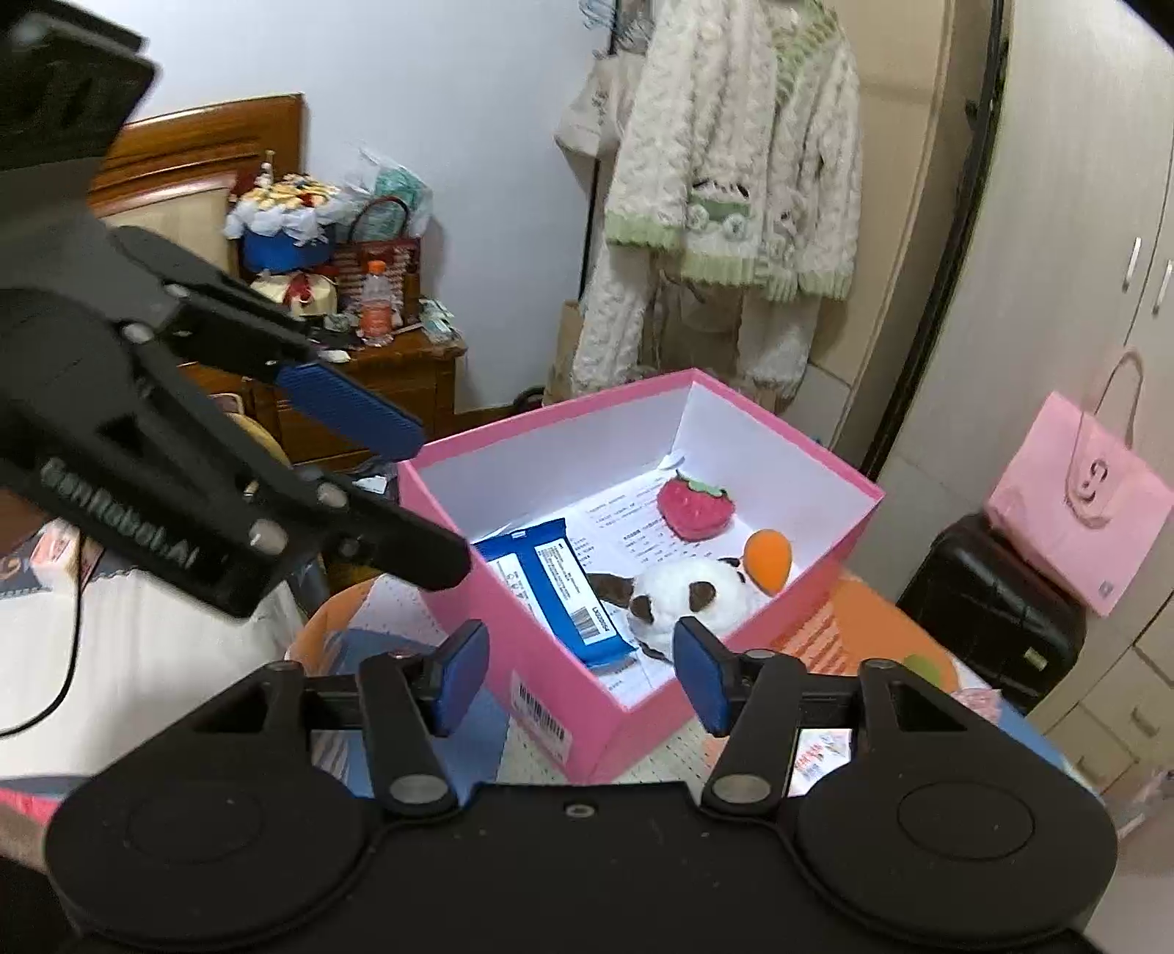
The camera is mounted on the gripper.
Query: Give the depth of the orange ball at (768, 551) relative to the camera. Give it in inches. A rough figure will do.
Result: About 16 inches.
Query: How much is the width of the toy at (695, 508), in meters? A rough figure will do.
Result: About 0.06 meters.
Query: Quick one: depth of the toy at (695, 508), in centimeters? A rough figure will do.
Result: About 44 centimeters.
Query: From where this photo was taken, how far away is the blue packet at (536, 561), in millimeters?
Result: About 376 millimeters.
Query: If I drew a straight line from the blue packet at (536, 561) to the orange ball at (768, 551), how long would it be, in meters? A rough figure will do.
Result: About 0.18 meters.
